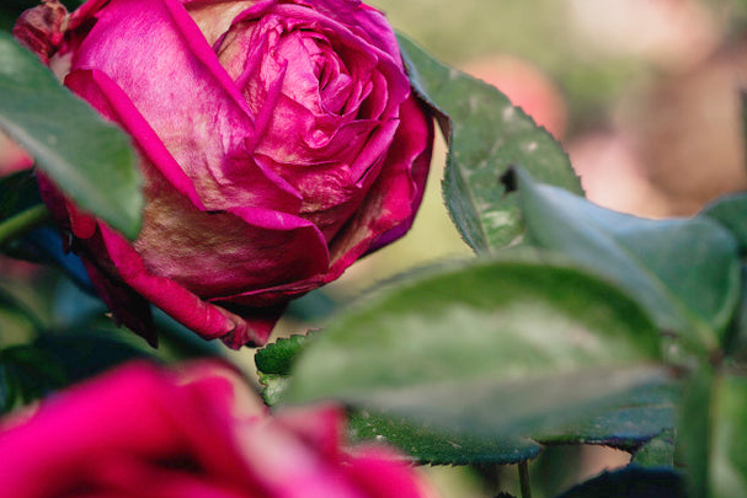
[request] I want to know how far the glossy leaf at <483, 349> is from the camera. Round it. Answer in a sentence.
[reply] The estimated depth of the glossy leaf at <483, 349> from the camera is 28 centimeters.
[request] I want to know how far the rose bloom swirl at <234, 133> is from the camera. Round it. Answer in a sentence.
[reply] The estimated depth of the rose bloom swirl at <234, 133> from the camera is 35 centimeters.
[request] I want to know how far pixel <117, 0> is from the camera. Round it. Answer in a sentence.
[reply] The estimated depth of pixel <117, 0> from the camera is 37 centimeters.
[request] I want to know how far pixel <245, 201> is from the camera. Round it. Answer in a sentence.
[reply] The estimated depth of pixel <245, 201> from the camera is 36 centimeters.
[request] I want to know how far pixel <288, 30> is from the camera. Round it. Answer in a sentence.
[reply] The estimated depth of pixel <288, 30> from the camera is 37 centimeters.
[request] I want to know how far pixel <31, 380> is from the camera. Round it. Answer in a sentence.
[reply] The estimated depth of pixel <31, 380> from the camera is 43 centimeters.
